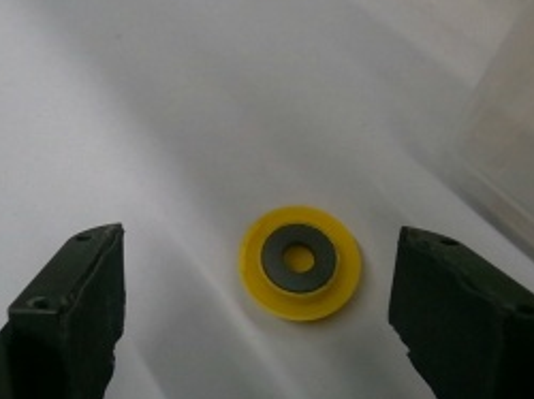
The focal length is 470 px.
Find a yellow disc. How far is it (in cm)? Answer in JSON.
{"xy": [312, 306], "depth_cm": 11.0}
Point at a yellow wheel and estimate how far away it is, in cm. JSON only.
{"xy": [300, 259], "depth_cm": 11.6}
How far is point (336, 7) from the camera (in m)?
0.155
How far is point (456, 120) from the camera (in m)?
0.132
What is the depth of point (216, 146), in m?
0.136
